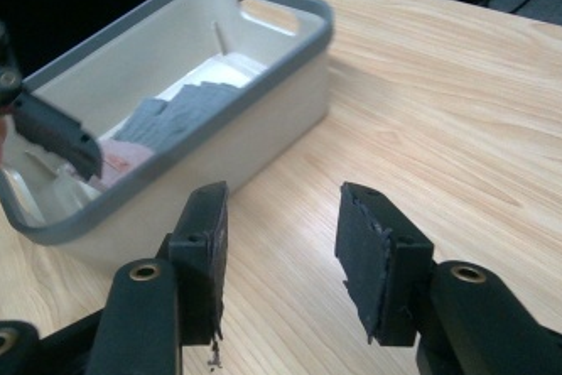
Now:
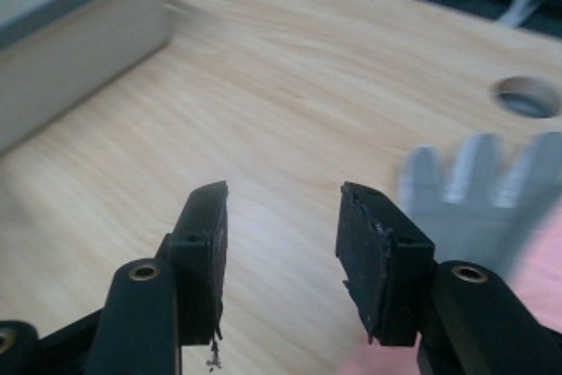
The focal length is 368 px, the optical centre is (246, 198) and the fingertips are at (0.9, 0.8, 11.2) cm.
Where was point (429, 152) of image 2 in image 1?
out of view
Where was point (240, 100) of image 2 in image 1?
[432, 202]
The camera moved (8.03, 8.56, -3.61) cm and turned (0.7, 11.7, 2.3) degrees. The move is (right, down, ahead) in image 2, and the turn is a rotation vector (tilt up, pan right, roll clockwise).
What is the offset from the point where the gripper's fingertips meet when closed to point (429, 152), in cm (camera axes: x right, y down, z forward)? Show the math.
Match in image 1: out of view, so can't triangulate
Depth by eye ≈ 23.3 cm
Right of the camera = (x − centre x) × depth / focal length = (429 − 246) × 23.3 / 368 = 11.6 cm
Down from the camera = (y − centre y) × depth / focal length = (152 − 198) × 23.3 / 368 = -2.9 cm
From the fingertips = (right, down, depth) − fingertips = (11.6, -2.9, 23.3) − (0.9, 0.8, 11.2) = (10.7, -3.7, 12.1) cm
Would closing now pinch that exact spot? no
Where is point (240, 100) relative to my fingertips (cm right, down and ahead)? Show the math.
Match in image 1: (432, 202)
Lens distortion: small
Without the rotation = (432, 202) rotated by (-0.7, -11.7, -2.3) degrees = (346, 201)
Disparity in x = 346 − 240 = 106 px
Pixels from centre = 346 − 246 = 100 px
Depth = (focal length × move right − pixels from centre × move ahead) / disparity = (368 × 8.03 − 100 × (-3.61)) / 106 = (2955.04 − (-361)) / 106 = 3316.04 / 106 = 31.3 cm
Right of the camera = (x − centre x) × depth / focal length = (240 − 246) × 31.3 / 368 = -0.5 cm
Down from the camera = (y − centre y) × depth / focal length = (100 − 198) × 31.3 / 368 = -8.3 cm
From the fingertips = (right, down, depth) − fingertips = (-0.5, -8.3, 31.3) − (0.9, 0.8, 11.2) = (-1.4, -9.1, 20.1) cm
Would closing now pinch that exact spot? no
